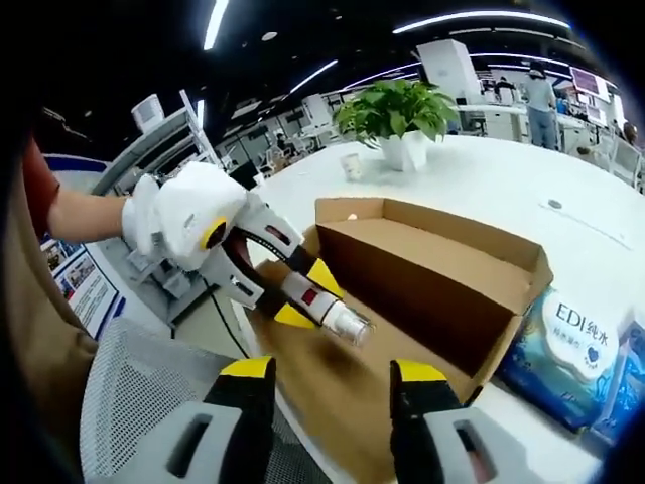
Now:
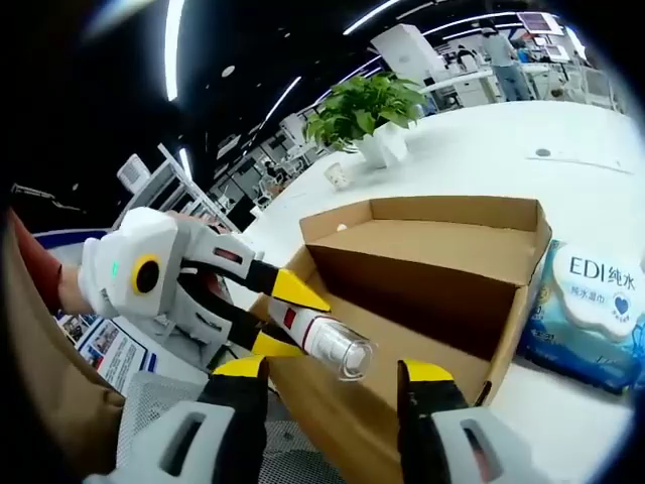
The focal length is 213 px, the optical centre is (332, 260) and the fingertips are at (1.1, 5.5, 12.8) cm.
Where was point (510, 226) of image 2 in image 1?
[509, 260]
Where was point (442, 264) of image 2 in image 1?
[450, 276]
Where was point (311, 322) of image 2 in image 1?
[332, 304]
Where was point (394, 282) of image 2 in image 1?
[399, 282]
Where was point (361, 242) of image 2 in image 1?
[372, 236]
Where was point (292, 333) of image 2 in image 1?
[311, 309]
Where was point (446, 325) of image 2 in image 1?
[436, 333]
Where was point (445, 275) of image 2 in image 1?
[449, 287]
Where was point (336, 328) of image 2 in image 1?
[352, 312]
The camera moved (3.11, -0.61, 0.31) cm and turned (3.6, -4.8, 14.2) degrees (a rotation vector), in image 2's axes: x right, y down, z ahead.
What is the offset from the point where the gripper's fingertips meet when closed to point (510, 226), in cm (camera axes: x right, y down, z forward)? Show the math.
Match in image 1: (509, 260)
Lens distortion: too large to triangulate
Depth by eye ≈ 19.0 cm
Right of the camera ≈ 21.8 cm
Down from the camera ≈ -4.2 cm
From the fingertips = (right, down, depth) - fingertips = (21.8, -4.2, 19.0) - (1.1, 5.5, 12.8) = (20.7, -9.7, 6.2) cm
Would the fingertips close on that exact spot? no
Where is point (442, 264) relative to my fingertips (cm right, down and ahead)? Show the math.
Match in image 1: (450, 276)
Lens distortion: too large to triangulate
Depth by eye ≈ 14.4 cm
Right of the camera ≈ 8.3 cm
Down from the camera ≈ 0.3 cm
From the fingertips = (right, down, depth) - fingertips = (8.3, 0.3, 14.4) - (1.1, 5.5, 12.8) = (7.2, -5.2, 1.6) cm
Would the fingertips close on that exact spot? no
